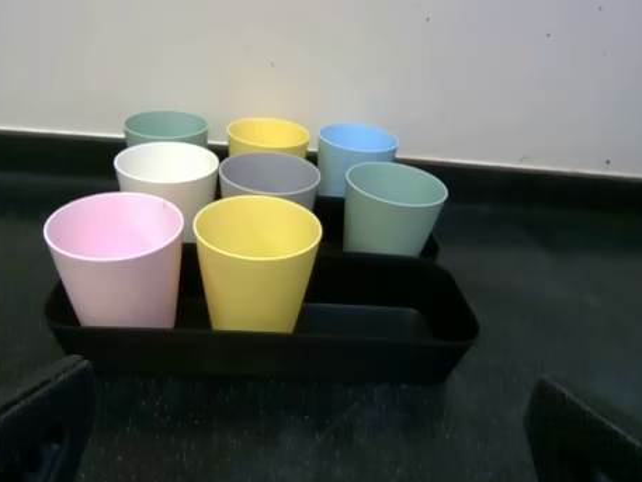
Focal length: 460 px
- Were the pink cup @ <115, 231> exchanged with an item placed at the very middle of the picture, in which direction, right or left, would the pink cup @ <115, 231> be carried?
- right
- A person stands opposite the camera, facing it. Is 'reach right from the yellow cup @ <259, 232>' the right advice for getting the pink cup @ <115, 231>?
- yes
